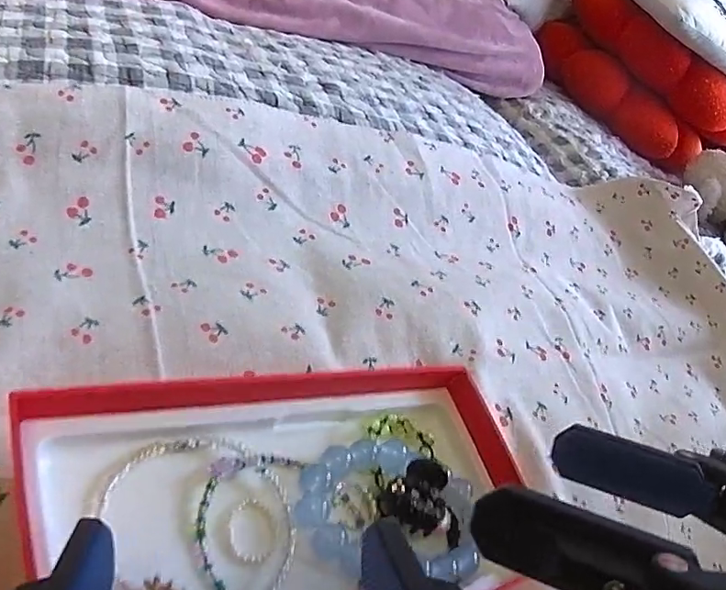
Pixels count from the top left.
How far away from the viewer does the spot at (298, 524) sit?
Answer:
16.9 centimetres
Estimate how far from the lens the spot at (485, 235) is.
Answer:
41.4 centimetres
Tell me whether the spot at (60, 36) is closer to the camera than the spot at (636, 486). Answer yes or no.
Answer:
no
